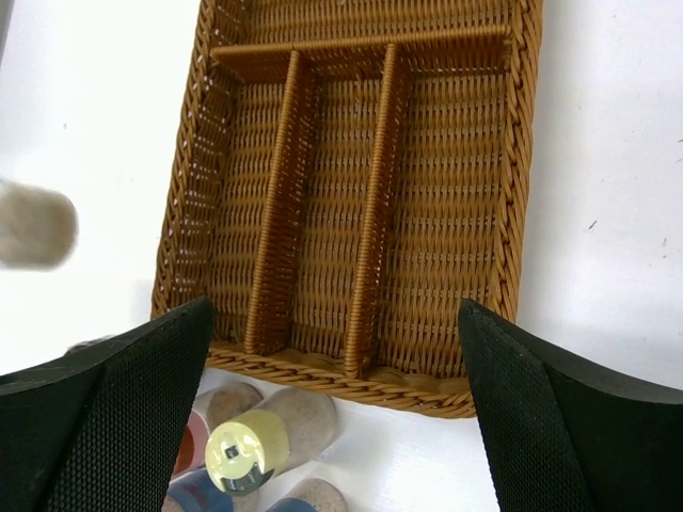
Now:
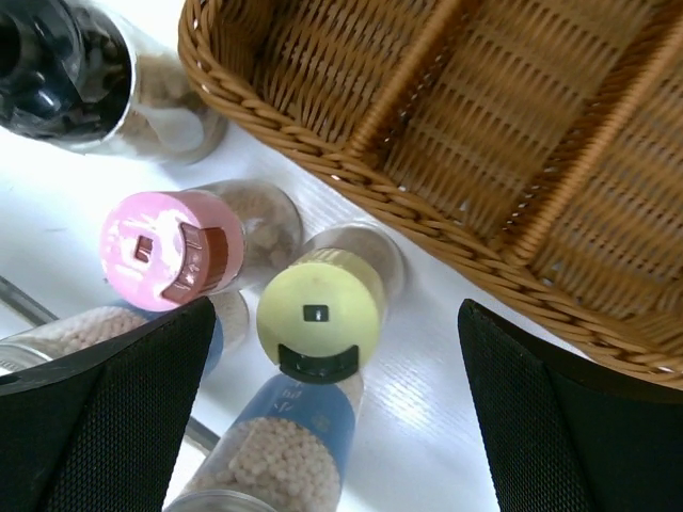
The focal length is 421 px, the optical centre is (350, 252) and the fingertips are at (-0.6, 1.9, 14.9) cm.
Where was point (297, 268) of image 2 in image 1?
[216, 430]
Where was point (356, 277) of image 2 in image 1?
[244, 423]
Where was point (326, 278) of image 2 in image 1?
[229, 430]
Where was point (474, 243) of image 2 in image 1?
[328, 373]
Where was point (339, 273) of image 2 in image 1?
[234, 425]
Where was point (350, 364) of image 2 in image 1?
[256, 475]
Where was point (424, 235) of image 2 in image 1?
[298, 381]
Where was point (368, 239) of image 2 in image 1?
[285, 395]
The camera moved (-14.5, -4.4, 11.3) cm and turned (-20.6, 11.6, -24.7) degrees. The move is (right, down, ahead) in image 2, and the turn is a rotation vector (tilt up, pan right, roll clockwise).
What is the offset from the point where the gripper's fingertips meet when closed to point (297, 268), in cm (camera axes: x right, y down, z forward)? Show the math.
Same point in image 1: (216, 430)
Lens distortion: small
With the camera's turn undone = (216, 430) rotated by (20.6, -11.6, 24.7) degrees = (93, 190)
Shift in x = 93 - 297 = -204 px
Pixels from centre = 93 - 350 = -257 px
Depth = (focal length × move right - pixels from centre × move ahead) / shift = (421 × (-14.5) - (-257) × 11.3) / (-204) = (-6104.5 - (-2904.1)) / (-204) = -3200.4 / (-204) = 15.7 cm
Right of the camera = (x - centre x) × depth / focal length = (297 - 350) × 15.7 / 421 = -2.0 cm
Down from the camera = (y - centre y) × depth / focal length = (268 - 252) × 15.7 / 421 = 0.6 cm
Offset = (right, down, depth) - fingertips = (-2.0, 0.6, 15.7) - (-0.6, 1.9, 14.9) = (-1.4, -1.3, 0.8) cm
Would closing now pinch that exact spot? no
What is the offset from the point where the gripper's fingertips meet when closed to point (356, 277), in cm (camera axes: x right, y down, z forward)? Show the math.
Same point in image 1: (244, 423)
Lens distortion: small
With the camera's turn undone = (244, 423) rotated by (20.6, -11.6, 24.7) degrees = (125, 196)
Shift in x = 125 - 356 = -231 px
Pixels from centre = 125 - 350 = -225 px
Depth = (focal length × move right - pixels from centre × move ahead) / shift = (421 × (-14.5) - (-225) × 11.3) / (-231) = (-6104.5 - (-2542.5)) / (-231) = -3562 / (-231) = 15.4 cm
Right of the camera = (x - centre x) × depth / focal length = (356 - 350) × 15.4 / 421 = 0.2 cm
Down from the camera = (y - centre y) × depth / focal length = (277 - 252) × 15.4 / 421 = 0.9 cm
Offset = (right, down, depth) - fingertips = (0.2, 0.9, 15.4) - (-0.6, 1.9, 14.9) = (0.8, -1.0, 0.5) cm
Would closing now pinch that exact spot? maybe
